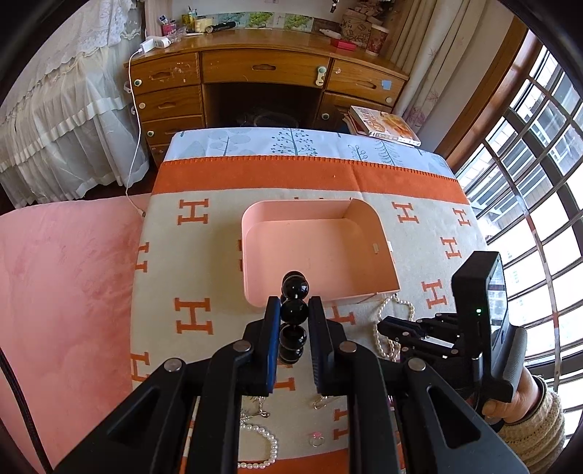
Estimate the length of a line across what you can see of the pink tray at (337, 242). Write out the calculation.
True span ≈ 18.7 cm
Opposite edges: (242, 255), (389, 245)
Span in pixels = √((389 - 242)² + (255 - 245)²) = 147 px
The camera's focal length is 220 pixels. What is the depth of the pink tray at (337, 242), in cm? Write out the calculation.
Depth = focal length × true span / span in pixels = 220 × 18.7 / 147 = 28.0 cm
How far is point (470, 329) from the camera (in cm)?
11.4
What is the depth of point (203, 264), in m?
0.271
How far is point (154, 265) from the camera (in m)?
0.259
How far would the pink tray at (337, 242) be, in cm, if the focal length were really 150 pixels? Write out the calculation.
Depth = focal length × true span / span in pixels = 150 × 18.7 / 147 = 19.1 cm
